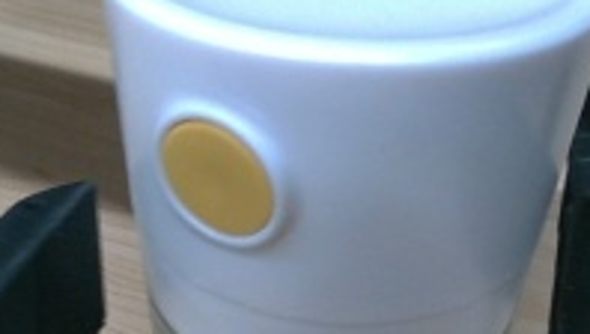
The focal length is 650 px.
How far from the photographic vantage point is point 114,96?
28.3 centimetres

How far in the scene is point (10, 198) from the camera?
22.6cm

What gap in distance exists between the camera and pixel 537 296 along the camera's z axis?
0.201 m

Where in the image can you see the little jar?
[347,207]

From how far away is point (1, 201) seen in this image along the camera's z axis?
224 mm
